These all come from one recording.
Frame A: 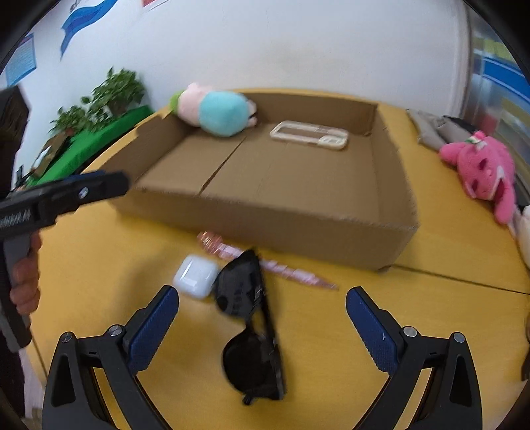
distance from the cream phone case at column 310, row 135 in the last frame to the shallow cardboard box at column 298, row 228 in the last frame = 28 cm.
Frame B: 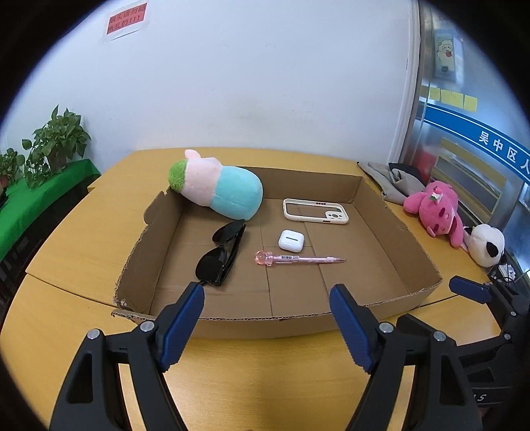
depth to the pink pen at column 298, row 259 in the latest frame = 32 cm.
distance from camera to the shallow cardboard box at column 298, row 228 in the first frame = 17 cm.
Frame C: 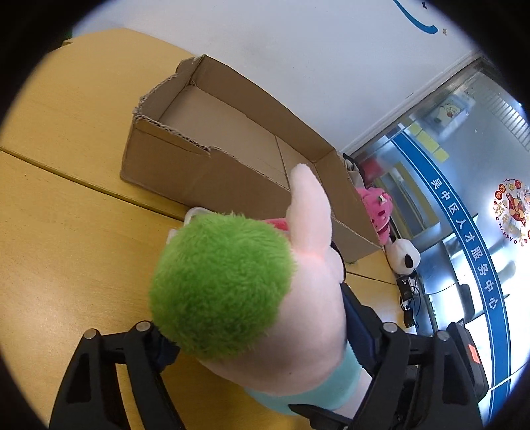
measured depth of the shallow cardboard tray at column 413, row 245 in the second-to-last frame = 28 cm.
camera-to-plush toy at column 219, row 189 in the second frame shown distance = 34 cm.
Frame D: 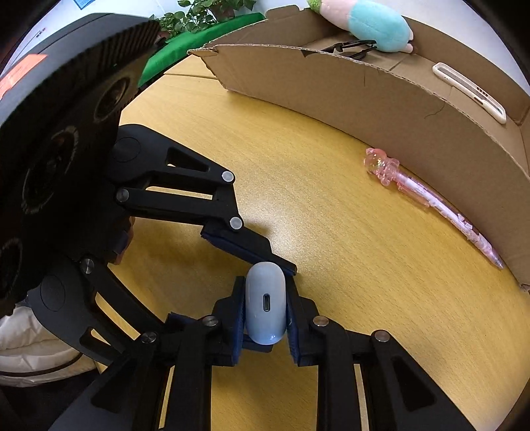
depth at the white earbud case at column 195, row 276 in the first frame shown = 20 cm.
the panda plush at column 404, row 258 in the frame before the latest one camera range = 60 cm.
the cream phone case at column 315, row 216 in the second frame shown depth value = 43 cm.
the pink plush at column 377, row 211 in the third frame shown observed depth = 60 cm.
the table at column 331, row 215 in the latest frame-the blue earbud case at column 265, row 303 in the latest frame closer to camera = The blue earbud case.
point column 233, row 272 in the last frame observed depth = 15 cm.
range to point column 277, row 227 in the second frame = 40 cm.
